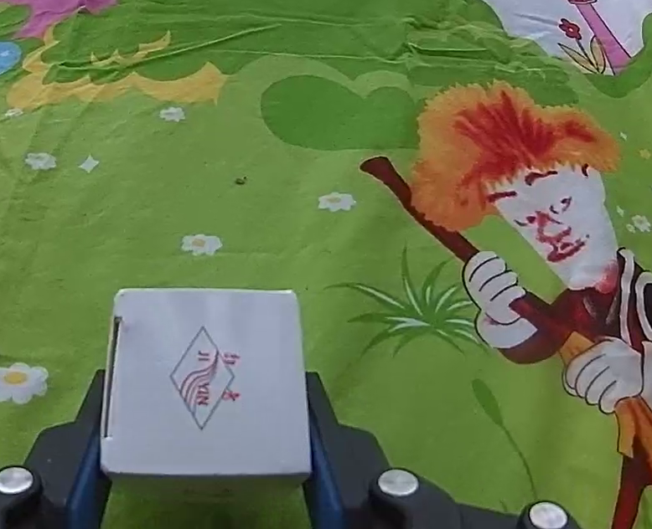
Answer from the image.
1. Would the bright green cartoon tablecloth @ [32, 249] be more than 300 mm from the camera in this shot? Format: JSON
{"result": false}
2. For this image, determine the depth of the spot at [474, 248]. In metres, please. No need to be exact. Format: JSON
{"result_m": 0.19}
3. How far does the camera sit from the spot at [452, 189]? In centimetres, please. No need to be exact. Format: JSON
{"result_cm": 20}
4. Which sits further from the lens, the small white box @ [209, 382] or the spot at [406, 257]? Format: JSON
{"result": "spot at [406, 257]"}
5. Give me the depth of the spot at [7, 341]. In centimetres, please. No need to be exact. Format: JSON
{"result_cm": 14}
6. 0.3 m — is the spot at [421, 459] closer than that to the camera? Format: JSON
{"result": true}
